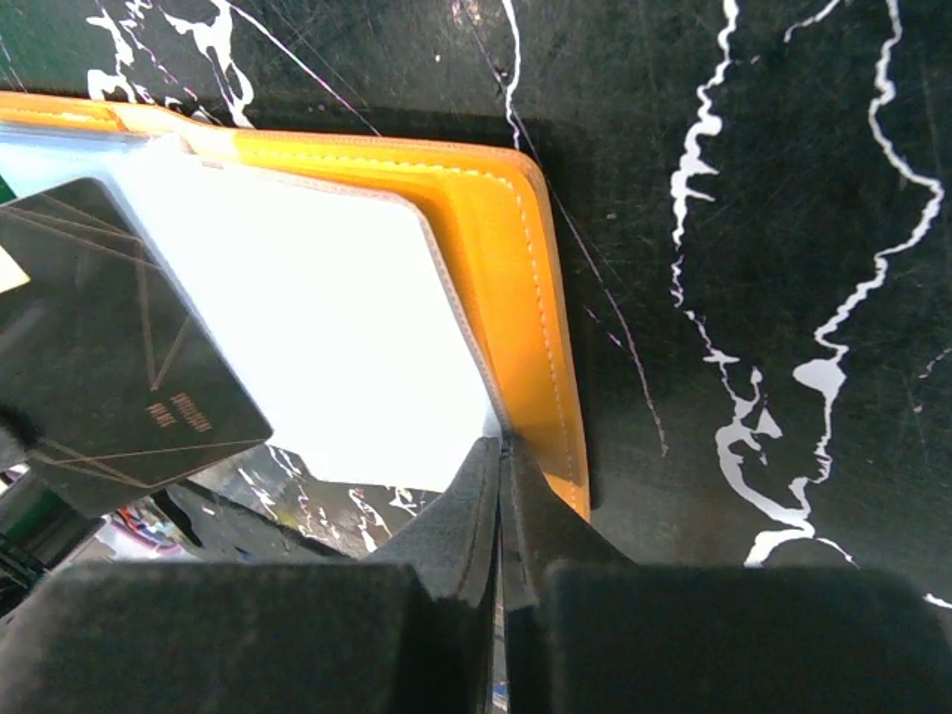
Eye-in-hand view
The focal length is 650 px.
From the hand's current position, the black credit card is to the left.
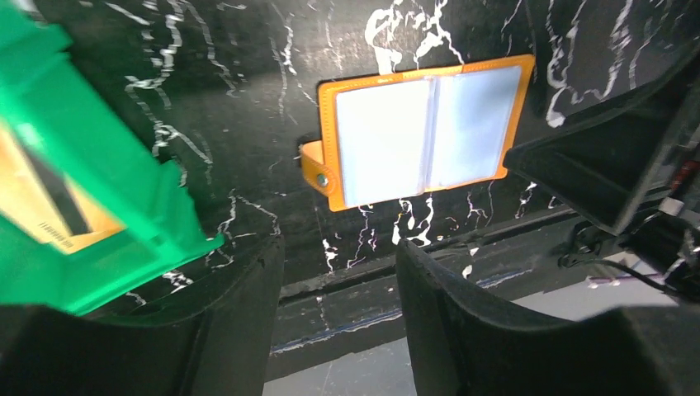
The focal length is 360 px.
From the hand's current position, the card holder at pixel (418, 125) is to the right.
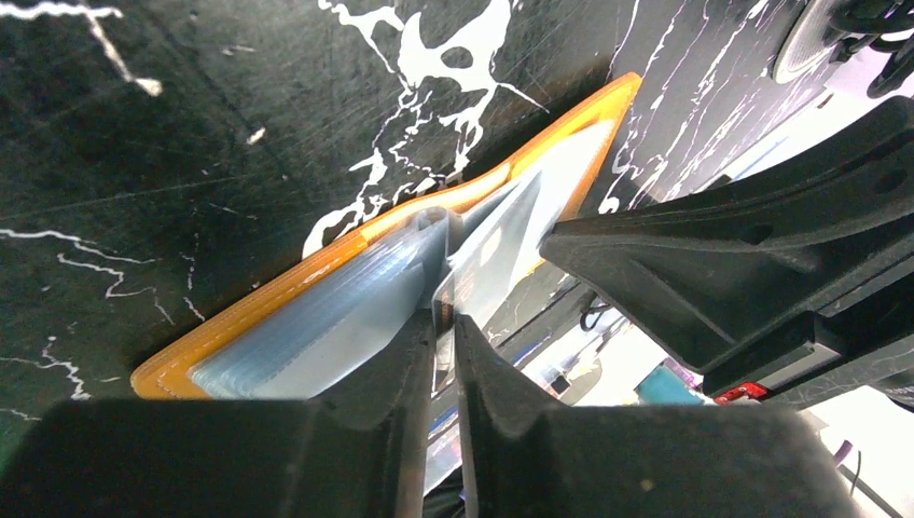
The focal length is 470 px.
From the hand's current position, the orange cover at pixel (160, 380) is to the left.
